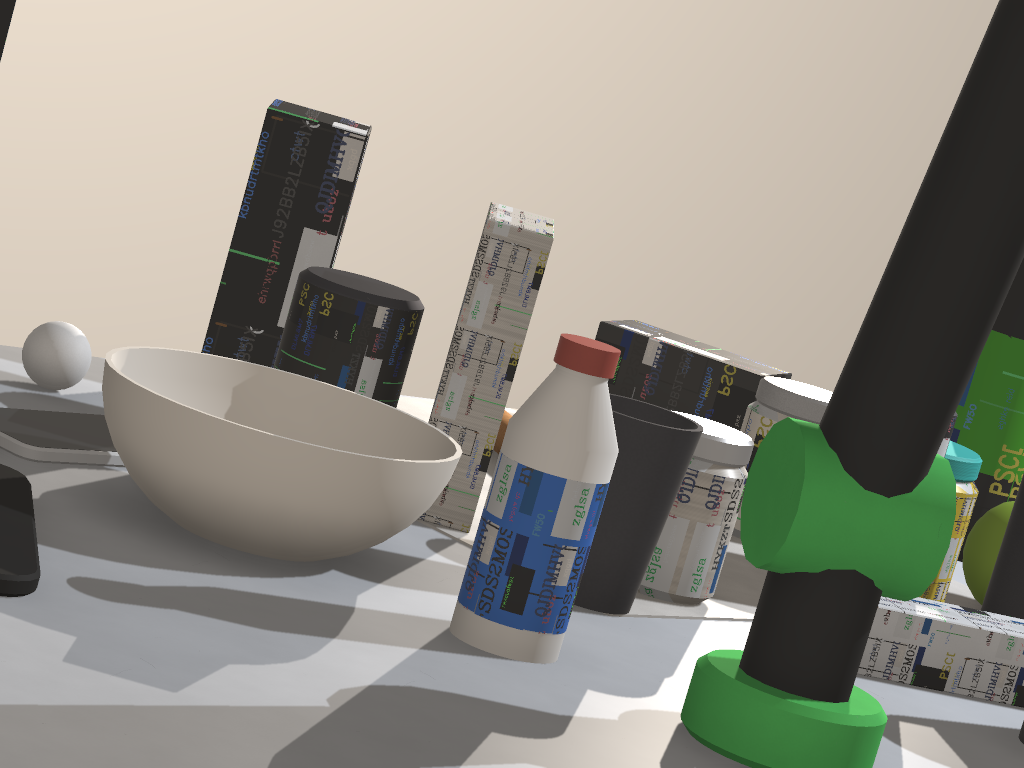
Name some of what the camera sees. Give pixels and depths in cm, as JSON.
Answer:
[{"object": "bottle", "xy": [542, 510], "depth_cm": 152.0}, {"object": "box", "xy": [487, 352], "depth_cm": 176.5}]

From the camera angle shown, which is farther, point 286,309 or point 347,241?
point 347,241

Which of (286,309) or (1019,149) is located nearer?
(1019,149)

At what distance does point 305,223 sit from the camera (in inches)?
75.62

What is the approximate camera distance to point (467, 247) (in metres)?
6.04

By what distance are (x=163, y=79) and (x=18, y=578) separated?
170.77 inches

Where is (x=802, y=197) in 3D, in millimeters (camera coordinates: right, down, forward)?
(578, -371, 6378)

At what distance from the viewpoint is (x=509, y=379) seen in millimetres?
1768

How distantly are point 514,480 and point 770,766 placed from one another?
18.7cm

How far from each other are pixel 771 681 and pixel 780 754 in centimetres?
3.6

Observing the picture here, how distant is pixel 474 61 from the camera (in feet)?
19.50

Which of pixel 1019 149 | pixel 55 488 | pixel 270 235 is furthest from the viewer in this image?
pixel 270 235

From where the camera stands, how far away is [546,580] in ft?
5.01

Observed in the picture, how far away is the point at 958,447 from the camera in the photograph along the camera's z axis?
75.68 inches

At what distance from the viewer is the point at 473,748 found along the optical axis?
4.458ft

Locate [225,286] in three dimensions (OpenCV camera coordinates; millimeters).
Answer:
(-172, -59, 1926)

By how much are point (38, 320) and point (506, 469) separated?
422.9cm

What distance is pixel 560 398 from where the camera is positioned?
4.996 ft
